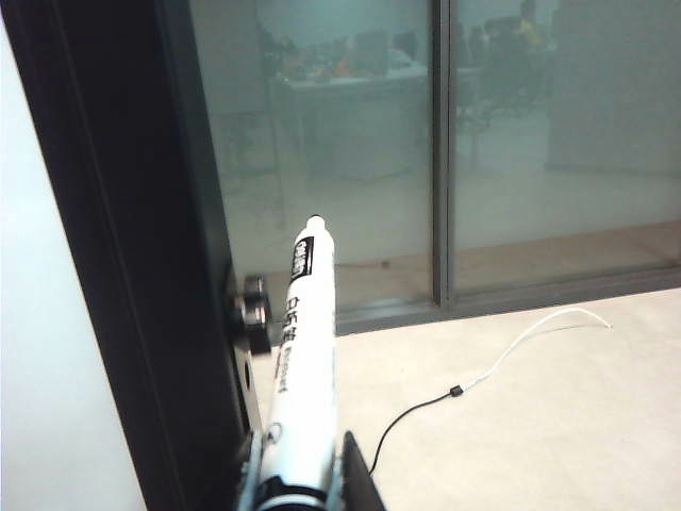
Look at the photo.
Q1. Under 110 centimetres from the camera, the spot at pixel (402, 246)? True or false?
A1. false

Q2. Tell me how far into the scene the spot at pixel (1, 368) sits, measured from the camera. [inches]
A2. Close to 5.3 inches.

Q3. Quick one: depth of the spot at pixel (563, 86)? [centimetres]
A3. It's about 148.9 centimetres away.

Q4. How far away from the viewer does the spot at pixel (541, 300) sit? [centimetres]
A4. Approximately 179.1 centimetres.

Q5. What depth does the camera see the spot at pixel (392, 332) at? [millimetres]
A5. Maybe 1821 millimetres.

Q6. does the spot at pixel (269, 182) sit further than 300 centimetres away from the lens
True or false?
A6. false

